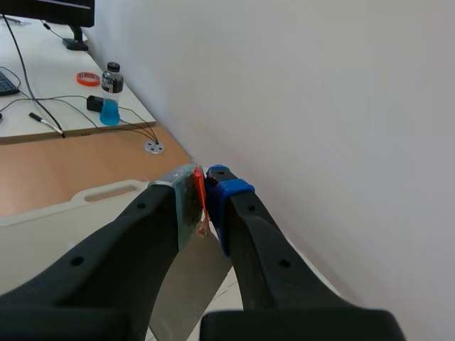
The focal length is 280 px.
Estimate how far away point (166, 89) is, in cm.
105.7
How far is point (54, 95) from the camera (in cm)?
103.6
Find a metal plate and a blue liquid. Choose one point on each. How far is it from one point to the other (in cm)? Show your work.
Metal plate: at (155, 148), depth: about 101.8 cm
Blue liquid: at (109, 116), depth: about 101.5 cm
Gap in the image plane: about 20.5 cm
Depth gap = 101.8 - 101.5 = 0.3 cm
Total distance = sqrt(gap in the image plane^2 + depth gap^2) = sqrt(20.5^2 + 0.3^2) = 20.5 cm
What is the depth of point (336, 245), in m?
0.669
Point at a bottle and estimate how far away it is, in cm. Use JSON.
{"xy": [112, 78], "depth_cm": 90.9}
